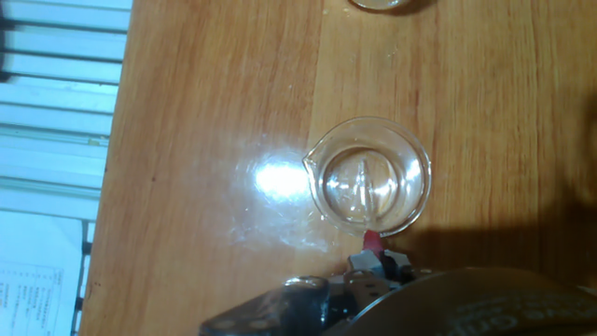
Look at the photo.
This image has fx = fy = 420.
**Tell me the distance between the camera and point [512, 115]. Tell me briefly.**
The camera depth at point [512, 115] is 0.334 meters.

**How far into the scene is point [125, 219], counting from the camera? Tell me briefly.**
The camera sees point [125, 219] at a depth of 0.346 meters.

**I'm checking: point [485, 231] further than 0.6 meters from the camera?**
no

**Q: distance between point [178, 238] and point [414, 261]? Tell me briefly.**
Between point [178, 238] and point [414, 261], the distance is 0.188 meters.

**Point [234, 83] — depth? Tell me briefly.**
The depth of point [234, 83] is 0.352 meters.

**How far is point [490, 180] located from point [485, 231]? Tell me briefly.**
The straight-line distance between point [490, 180] and point [485, 231] is 0.040 meters.

